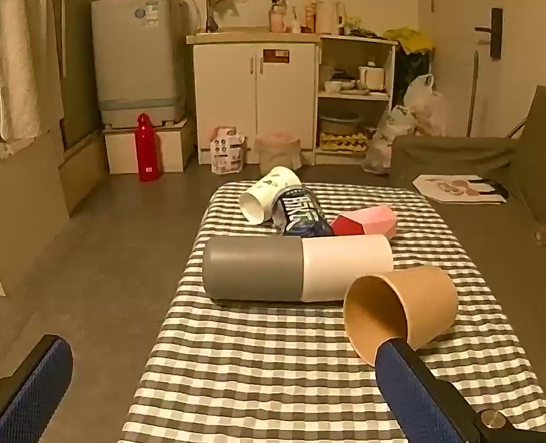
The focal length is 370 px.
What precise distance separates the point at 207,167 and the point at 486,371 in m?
2.069

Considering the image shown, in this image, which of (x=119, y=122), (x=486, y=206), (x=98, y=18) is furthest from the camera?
(x=119, y=122)

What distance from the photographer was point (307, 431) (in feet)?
0.855

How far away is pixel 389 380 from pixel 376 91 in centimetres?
235.4

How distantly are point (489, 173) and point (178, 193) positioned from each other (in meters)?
1.476

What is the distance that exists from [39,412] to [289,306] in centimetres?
33.9

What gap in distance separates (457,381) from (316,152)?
2026mm

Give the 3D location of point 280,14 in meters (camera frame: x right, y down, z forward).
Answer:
(0.081, -1.228, 1.981)

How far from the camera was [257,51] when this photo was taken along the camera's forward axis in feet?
6.432

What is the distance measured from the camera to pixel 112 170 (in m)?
2.112

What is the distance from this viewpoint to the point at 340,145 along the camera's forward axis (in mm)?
2258

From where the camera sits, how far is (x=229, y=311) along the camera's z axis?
0.388 m

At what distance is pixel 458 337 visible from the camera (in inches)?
13.92

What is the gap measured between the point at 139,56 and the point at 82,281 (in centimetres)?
129.1

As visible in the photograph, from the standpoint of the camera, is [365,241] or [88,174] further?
[88,174]

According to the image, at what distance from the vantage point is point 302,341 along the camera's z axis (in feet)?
1.160

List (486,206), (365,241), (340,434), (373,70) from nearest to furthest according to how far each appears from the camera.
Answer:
(340,434) < (365,241) < (486,206) < (373,70)

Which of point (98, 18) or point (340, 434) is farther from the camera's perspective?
point (98, 18)

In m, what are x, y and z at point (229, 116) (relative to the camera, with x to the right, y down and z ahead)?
(-0.246, -0.615, 2.125)

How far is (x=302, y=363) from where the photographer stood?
32.7cm

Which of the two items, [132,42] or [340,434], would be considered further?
[132,42]

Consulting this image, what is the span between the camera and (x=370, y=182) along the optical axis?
205.2cm

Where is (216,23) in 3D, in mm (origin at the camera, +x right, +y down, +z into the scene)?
(-335, -1310, 2208)
